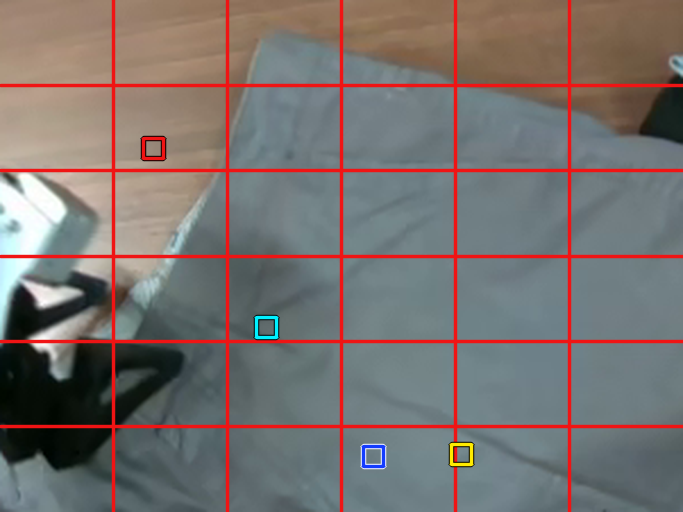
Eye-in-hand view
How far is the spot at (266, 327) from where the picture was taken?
16.8 inches

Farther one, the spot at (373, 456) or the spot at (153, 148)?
The spot at (153, 148)

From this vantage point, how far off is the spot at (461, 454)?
15.3 inches

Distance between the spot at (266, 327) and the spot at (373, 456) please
3.7 inches

